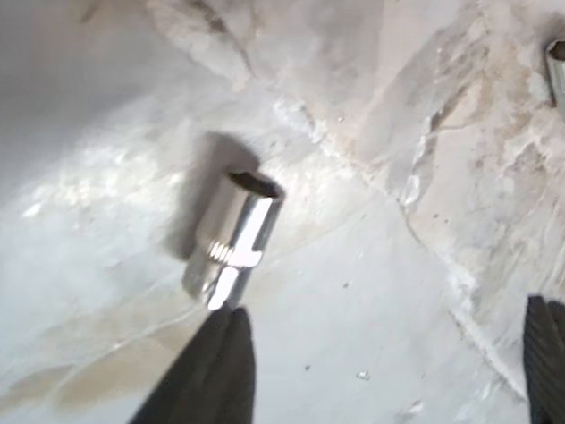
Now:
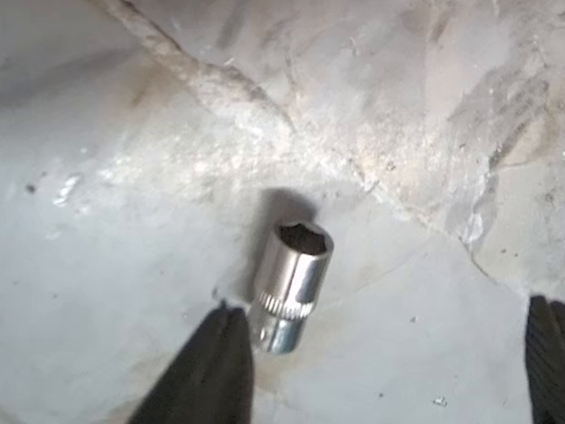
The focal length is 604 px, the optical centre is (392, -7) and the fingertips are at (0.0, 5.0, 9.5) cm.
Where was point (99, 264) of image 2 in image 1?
[20, 205]
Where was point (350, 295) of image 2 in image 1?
[288, 255]
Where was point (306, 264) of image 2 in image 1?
[262, 208]
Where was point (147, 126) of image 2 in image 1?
[95, 47]
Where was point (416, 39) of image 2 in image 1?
out of view
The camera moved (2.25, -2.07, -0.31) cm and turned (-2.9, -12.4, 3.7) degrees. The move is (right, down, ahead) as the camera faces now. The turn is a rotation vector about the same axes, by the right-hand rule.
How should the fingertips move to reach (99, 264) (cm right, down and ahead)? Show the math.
Match in image 1: (20, 205)
Lens distortion: small
Corrected for the turn = (20, 205) rotated by (2.9, 12.4, -3.7) degrees = (197, 170)
Disparity in x = 197 - 99 = 98 px
Pixels from centre = 197 - 392 = -195 px
Depth = (focal length × move right - pixels from centre × move ahead) / disparity = (604 × 2.25 - (-195) × (-0.31)) / 98 = (1359 - 60.45) / 98 = 1298.55 / 98 = 13.3 cm
Right of the camera ≈ -6.5 cm
Down from the camera ≈ 5.6 cm
From the fingertips = (right, down, depth) - fingertips = (-6.5, 5.6, 13.3) - (0.0, 5.0, 9.5) = (-6.5, 0.6, 3.8) cm
Between the fingers? no
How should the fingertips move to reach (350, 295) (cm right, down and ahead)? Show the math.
Match in image 1: (288, 255)
Lens distortion: small
Corrected for the turn = (288, 255) rotated by (2.9, 12.4, -3.7) degrees = (436, 219)
Disparity in x = 436 - 350 = 86 px
Pixels from centre = 436 - 392 = 44 px
Depth = (focal length × move right - pixels from centre × move ahead) / disparity = (604 × 2.25 - 44 × (-0.31)) / 86 = (1359 - (-13.64)) / 86 = 1372.64 / 86 = 16.0 cm
Right of the camera ≈ -1.1 cm
Down from the camera ≈ 7.4 cm
From the fingertips = (right, down, depth) - fingertips = (-1.1, 7.4, 16.0) - (0.0, 5.0, 9.5) = (-1.1, 2.4, 6.5) cm
Between the fingers? no
